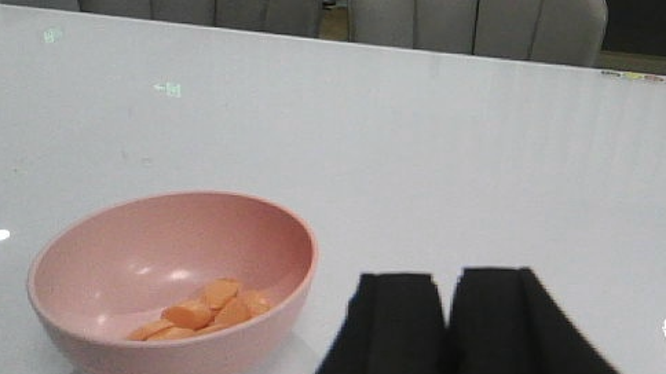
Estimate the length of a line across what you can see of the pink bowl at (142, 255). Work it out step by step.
Real size ≈ 12.3 cm
Edge pixels: (29, 293), (306, 293)
Apparent size = 306 - 29 = 277 px
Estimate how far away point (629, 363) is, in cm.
38.7
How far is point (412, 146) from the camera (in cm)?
62.3
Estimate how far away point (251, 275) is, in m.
0.402
